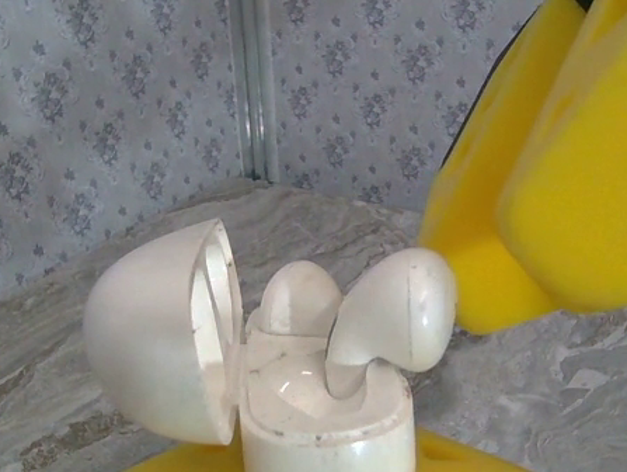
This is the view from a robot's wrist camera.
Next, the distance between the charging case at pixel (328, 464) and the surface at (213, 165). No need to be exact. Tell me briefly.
772 mm
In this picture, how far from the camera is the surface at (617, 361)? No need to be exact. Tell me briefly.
Close to 418 mm.
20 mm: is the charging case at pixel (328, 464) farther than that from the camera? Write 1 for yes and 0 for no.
1
